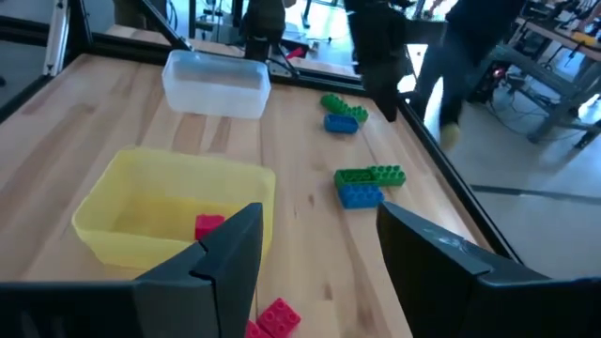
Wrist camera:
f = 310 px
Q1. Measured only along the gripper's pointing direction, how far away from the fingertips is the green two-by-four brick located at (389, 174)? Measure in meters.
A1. 0.381 m.

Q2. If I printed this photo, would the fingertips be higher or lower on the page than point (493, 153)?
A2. Lower.

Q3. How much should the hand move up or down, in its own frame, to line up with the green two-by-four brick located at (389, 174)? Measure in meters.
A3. Down 0.135 m.

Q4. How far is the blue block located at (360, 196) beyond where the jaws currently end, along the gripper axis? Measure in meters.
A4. 0.316 m.

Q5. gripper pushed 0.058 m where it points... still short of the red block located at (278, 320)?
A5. Yes.

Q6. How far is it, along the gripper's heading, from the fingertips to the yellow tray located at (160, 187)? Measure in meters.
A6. 0.264 m.

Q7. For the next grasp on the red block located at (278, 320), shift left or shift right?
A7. Left.

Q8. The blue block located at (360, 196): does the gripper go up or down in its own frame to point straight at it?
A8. Down.

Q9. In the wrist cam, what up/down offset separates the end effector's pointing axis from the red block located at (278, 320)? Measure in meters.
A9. Down 0.187 m.

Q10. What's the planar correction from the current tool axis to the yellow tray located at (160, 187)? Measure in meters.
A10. Left 0.189 m and down 0.106 m.

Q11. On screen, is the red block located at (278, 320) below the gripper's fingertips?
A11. Yes.

